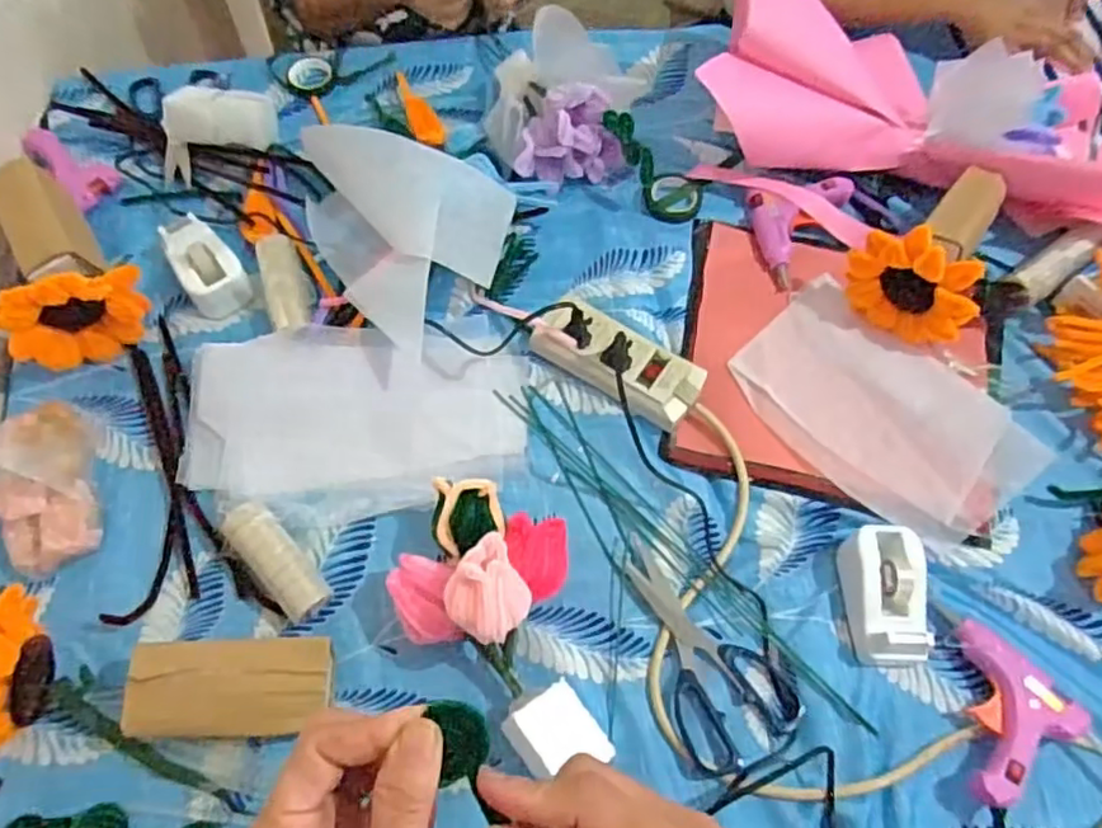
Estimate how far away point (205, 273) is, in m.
0.710
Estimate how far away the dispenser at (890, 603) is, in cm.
59.0
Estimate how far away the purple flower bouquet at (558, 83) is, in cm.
77.2
